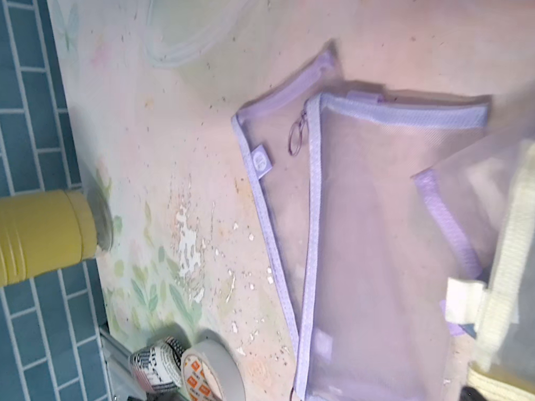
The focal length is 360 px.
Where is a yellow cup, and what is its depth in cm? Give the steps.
Location: (29, 235)
Edge pixels: (18, 195), (42, 272)
Span in pixels = √((42 - 18)² + (272 - 195)²) = 81 px
Physical span ≈ 10.6 cm
Depth = focal length × physical span / span in pixels = 360 × 10.6 / 81 = 47.1 cm
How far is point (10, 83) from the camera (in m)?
0.575
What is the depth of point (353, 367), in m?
0.275
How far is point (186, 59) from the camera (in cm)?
34.7
